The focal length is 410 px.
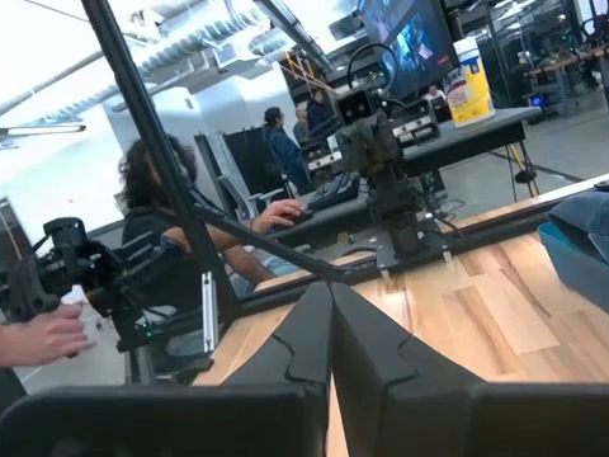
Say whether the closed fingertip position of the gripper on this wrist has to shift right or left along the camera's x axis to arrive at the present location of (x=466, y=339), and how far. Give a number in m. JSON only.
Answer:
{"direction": "right", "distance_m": 0.173}

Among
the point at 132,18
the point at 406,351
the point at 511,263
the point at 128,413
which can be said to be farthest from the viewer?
the point at 132,18

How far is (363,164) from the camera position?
576mm

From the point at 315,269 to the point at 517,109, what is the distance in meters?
0.704

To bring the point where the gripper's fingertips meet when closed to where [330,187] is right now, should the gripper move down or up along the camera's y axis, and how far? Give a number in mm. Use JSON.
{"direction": "up", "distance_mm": 148}

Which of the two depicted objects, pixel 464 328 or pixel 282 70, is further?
pixel 282 70

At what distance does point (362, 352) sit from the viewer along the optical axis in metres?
0.073

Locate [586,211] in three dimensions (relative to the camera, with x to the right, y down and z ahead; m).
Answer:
(0.295, -0.018, 0.436)

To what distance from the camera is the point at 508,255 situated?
624 mm

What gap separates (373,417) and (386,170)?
645mm

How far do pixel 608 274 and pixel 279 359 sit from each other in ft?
1.514

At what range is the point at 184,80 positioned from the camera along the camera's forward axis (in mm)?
4745

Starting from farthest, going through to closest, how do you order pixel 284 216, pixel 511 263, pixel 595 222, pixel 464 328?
pixel 284 216 > pixel 511 263 > pixel 464 328 > pixel 595 222

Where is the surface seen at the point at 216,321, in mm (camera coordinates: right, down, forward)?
(-161, 170, 743)

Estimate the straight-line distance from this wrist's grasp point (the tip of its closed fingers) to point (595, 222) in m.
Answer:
0.423

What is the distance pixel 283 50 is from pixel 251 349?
458.7 centimetres

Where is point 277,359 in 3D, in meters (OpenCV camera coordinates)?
(-0.004, 0.021, 0.065)

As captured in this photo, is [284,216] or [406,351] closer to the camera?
[406,351]

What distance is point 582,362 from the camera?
369 millimetres

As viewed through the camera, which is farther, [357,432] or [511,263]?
[511,263]

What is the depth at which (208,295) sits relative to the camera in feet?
2.509

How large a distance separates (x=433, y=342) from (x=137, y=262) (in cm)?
62.6

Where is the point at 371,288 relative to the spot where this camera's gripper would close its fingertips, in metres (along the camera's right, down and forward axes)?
(0.103, 0.082, 0.583)

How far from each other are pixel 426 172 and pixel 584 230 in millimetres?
612

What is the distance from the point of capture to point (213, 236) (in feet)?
2.647

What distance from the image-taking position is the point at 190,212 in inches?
29.91

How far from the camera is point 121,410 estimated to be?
3.4cm
